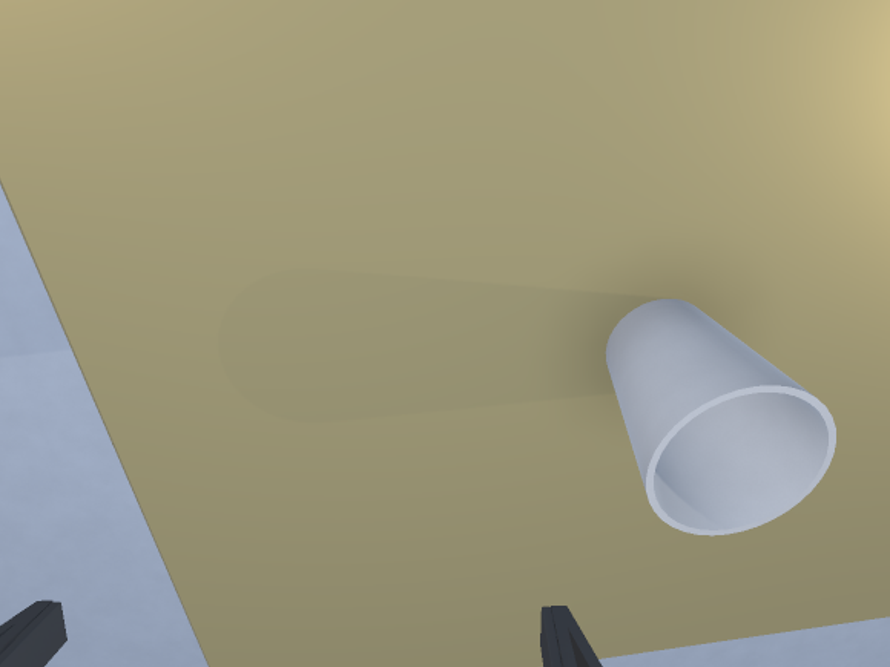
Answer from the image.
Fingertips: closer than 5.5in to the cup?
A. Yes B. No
B
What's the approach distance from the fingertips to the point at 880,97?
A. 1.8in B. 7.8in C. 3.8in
B
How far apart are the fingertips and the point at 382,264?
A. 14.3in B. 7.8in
B
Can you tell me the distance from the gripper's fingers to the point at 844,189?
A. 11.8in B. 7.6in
A
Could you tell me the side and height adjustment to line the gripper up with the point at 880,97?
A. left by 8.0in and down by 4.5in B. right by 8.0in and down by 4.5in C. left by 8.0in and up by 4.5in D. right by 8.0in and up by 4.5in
D
